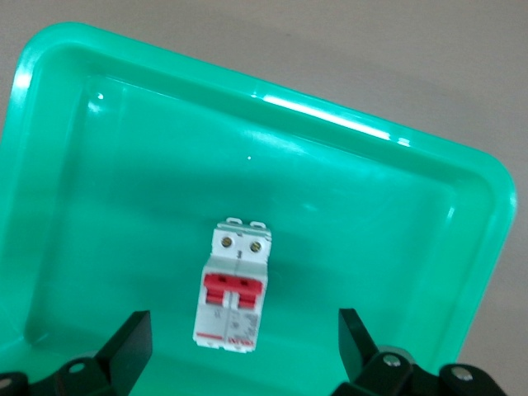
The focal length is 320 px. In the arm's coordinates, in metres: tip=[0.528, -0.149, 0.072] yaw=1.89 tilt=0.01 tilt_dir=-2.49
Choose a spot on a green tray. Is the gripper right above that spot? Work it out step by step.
Green tray: at (138, 143)
Where the gripper would land: (245, 305)
Gap right in the image ≈ -0.078 m
Gap up in the image ≈ 0.092 m
Image right, in the arm's axes = (cos(yaw), sin(yaw)) = (cos(1.89), sin(1.89)) = (-0.314, 0.949)
Image up, in the arm's axes = (-sin(yaw), cos(yaw)) = (-0.949, -0.314)
Move = gap right × image right + gap up × image up = -0.078 × (-0.314, 0.949) + 0.092 × (-0.949, -0.314) = (-0.063, -0.103) m
New position = tip + move = (0.528, -0.149) + (-0.063, -0.103) = (0.465, -0.252) m
Distance to move = √((-0.063)² + (-0.103)²) = 0.121 m
Lined up (within 0.02 m)? 0.121 ≥ 0.02, so no
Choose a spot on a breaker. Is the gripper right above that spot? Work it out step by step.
Breaker: at (233, 284)
Where the gripper would land: (245, 305)
Gap right in the image ≈ -0.006 m
Gap up in the image ≈ 0.014 m
Image right, in the arm's axes = (cos(yaw), sin(yaw)) = (cos(1.89), sin(1.89)) = (-0.314, 0.949)
Image up, in the arm's axes = (-sin(yaw), cos(yaw)) = (-0.949, -0.314)
Move = gap right × image right + gap up × image up = -0.006 × (-0.314, 0.949) + 0.014 × (-0.949, -0.314) = (-0.011, -0.010) m
New position = tip + move = (0.528, -0.149) + (-0.011, -0.010) = (0.517, -0.159) m
Distance to move = √((-0.011)² + (-0.010)²) = 0.015 m
Lined up (within 0.02 m)? 0.015 < 0.02, so yes
